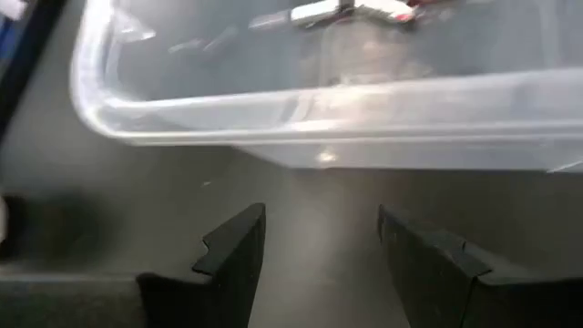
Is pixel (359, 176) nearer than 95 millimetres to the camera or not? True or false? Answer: false
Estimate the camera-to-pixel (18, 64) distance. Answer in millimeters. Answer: 379 millimetres
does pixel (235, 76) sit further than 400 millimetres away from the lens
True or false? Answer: false
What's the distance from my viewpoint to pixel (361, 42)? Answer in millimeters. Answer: 256 millimetres
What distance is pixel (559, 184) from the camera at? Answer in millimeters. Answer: 192 millimetres
